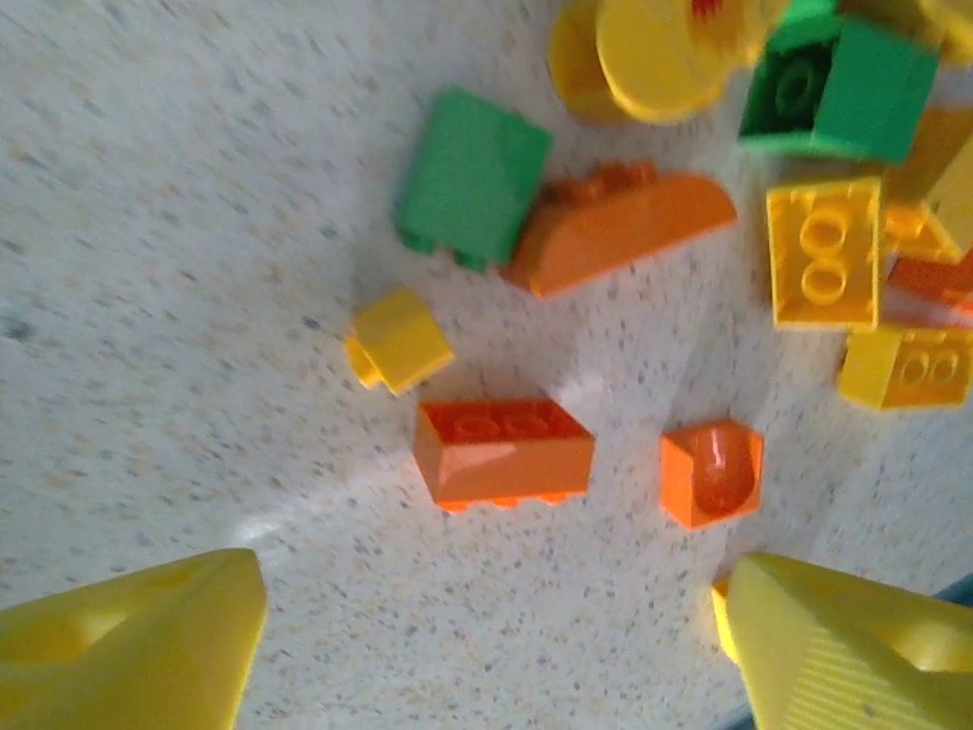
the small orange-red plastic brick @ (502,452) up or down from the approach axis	down
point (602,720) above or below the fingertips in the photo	below
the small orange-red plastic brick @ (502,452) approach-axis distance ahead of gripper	7.0 cm
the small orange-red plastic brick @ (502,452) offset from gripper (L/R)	right 0.2 cm
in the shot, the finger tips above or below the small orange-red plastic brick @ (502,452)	below
